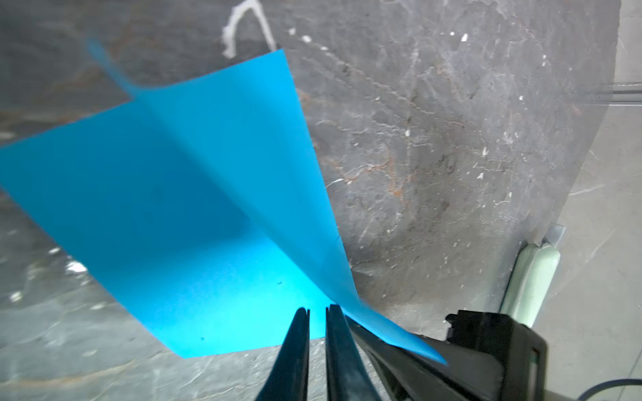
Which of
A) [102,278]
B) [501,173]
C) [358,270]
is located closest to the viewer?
[102,278]

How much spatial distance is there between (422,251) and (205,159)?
19.7 centimetres

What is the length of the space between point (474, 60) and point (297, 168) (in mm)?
167

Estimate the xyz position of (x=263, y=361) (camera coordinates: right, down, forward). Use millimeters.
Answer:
(-35, 90, 143)

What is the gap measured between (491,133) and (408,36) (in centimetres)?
15.3

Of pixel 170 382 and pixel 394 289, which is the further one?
pixel 394 289

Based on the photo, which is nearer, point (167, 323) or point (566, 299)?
point (167, 323)

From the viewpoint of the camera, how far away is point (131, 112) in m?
0.07

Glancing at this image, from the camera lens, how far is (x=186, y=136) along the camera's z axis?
8.4 cm

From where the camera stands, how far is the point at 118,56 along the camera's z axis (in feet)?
0.23

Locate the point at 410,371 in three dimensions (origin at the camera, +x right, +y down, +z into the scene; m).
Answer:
(0.045, 0.081, 0.122)

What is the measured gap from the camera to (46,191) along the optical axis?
6.9 cm

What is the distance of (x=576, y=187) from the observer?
0.58m

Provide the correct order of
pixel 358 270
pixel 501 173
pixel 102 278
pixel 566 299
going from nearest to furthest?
pixel 102 278
pixel 358 270
pixel 501 173
pixel 566 299

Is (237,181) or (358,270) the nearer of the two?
(237,181)

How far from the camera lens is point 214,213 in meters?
0.10

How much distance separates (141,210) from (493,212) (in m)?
0.35

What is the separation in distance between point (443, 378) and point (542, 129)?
0.35m

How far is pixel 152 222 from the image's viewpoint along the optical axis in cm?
8.6

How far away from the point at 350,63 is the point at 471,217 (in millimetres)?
222

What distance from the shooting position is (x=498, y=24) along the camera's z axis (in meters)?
0.18

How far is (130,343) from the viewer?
9.7 centimetres

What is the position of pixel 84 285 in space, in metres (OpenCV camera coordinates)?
(-0.084, 0.028, 0.082)
